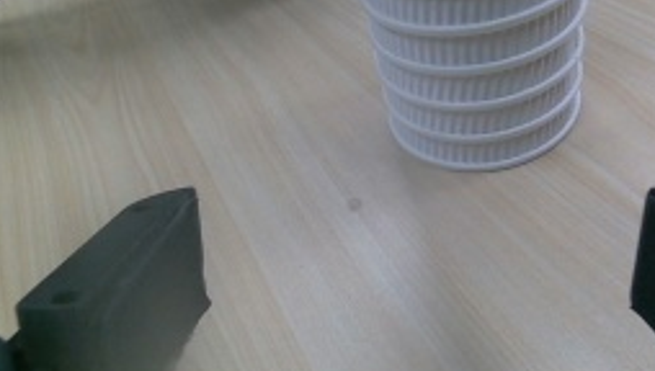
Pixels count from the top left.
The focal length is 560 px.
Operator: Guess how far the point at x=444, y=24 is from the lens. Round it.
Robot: 7 inches
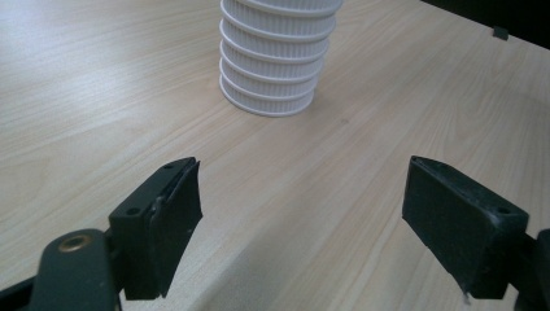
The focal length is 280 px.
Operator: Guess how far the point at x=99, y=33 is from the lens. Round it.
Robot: 10 inches
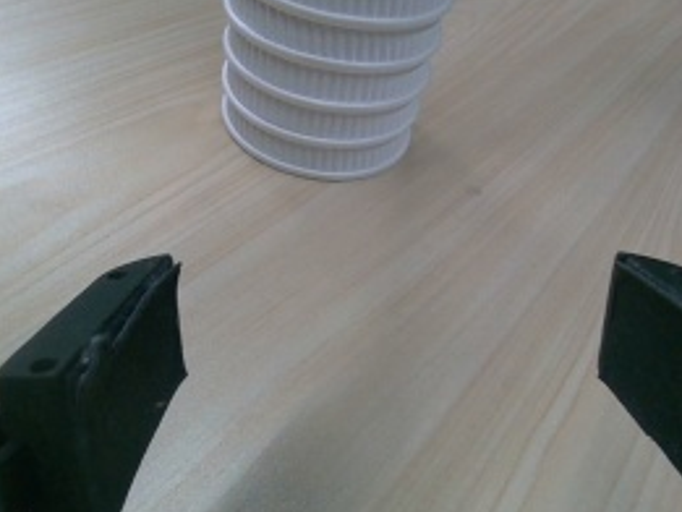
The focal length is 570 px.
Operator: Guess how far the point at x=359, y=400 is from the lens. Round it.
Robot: 6 inches
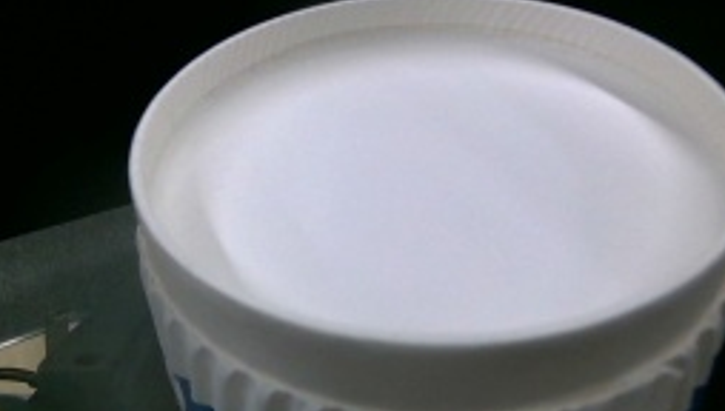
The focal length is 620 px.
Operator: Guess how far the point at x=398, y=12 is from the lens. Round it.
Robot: 4 inches
